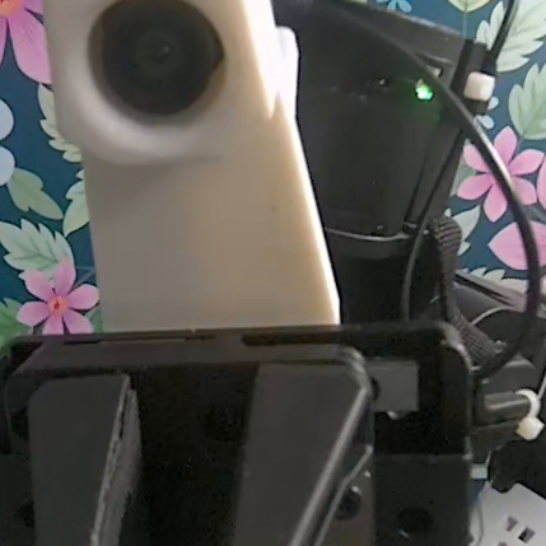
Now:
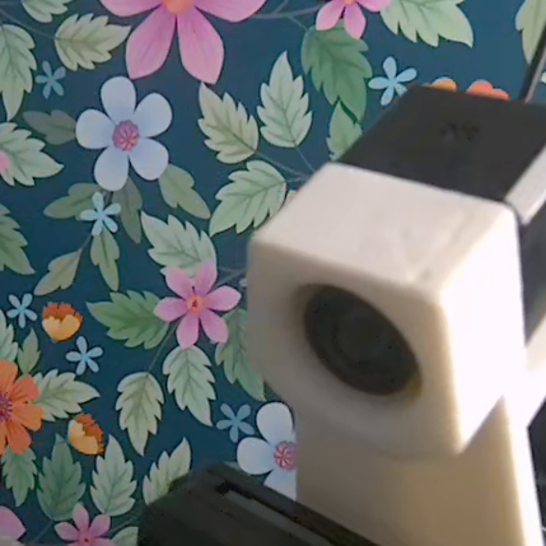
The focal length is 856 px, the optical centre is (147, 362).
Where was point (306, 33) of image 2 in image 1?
hidden
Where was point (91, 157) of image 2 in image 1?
out of view
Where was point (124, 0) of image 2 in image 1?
out of view
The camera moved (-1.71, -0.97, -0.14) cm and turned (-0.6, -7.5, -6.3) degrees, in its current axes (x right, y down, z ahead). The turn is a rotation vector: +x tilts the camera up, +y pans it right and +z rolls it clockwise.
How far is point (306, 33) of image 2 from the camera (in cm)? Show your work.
In image 1: hidden, so can't triangulate
Estimated depth ~ 68.2 cm
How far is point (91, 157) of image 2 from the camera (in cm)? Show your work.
In image 1: out of view, so can't triangulate
Estimated depth ~ 75.6 cm
